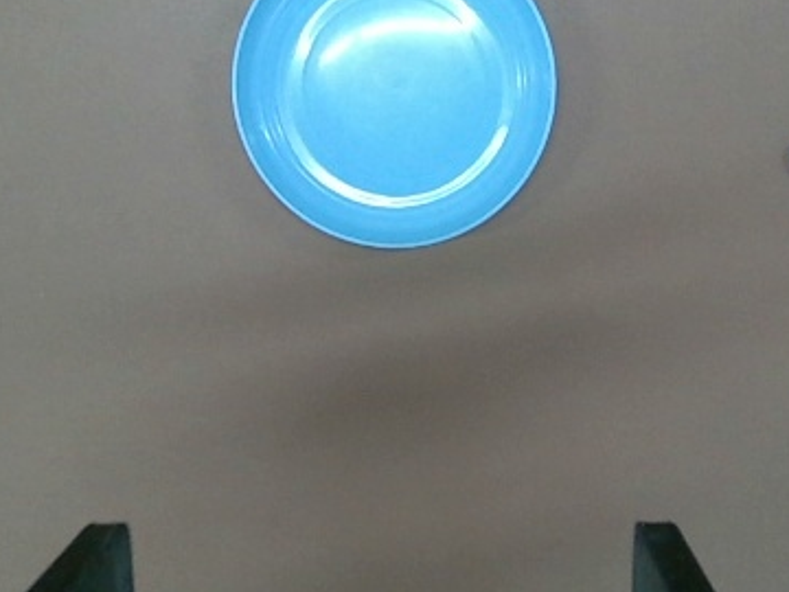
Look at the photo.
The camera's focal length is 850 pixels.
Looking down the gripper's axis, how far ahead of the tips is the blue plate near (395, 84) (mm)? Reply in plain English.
The fingertips would draw even with the blue plate near (395, 84) after a forward move of 384 millimetres.
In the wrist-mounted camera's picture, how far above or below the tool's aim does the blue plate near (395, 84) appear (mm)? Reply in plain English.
In the end effector frame, the vertical misalignment between the approach axis and the blue plate near (395, 84) is 115 millimetres up.
